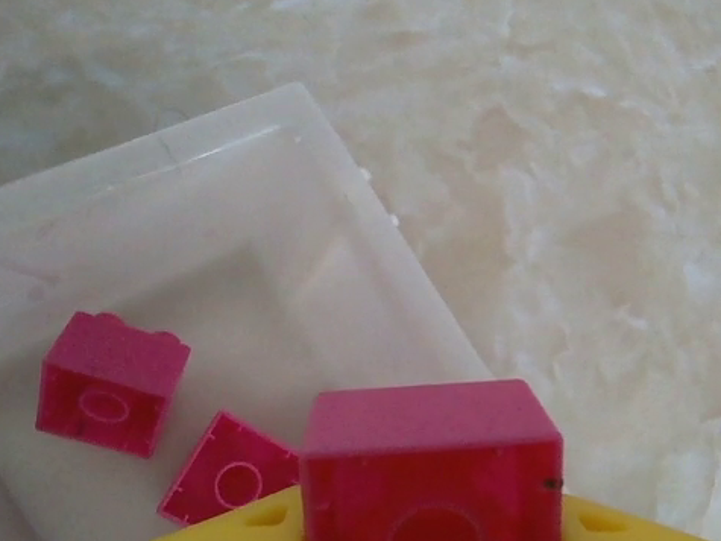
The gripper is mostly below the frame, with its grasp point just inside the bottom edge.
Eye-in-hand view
What is the remaining forward travel for the fingers to reach the white bin at (348, 167) (cm)? Round it. Reply in plain English. The remaining forward travel before the fingers are even with the white bin at (348, 167) is 8 centimeters.
In the wrist image, what vertical offset does the white bin at (348, 167) have from the end effector's pointing axis (cm)? Round it. Reply in plain English. On the wrist cam picture, the white bin at (348, 167) is away from where the fingers aim, vertically, by 4 centimeters up.
Do I correct left or right to get aligned with the white bin at (348, 167)? Reply in plain English. From the hand's current position, the white bin at (348, 167) is to the left.
in my own camera frame should I move up or down so I'm pointing straight at the pink lego at (433, 512)
Reply in plain English. In the camera picture, the vertical way to aim at the pink lego at (433, 512) is up.
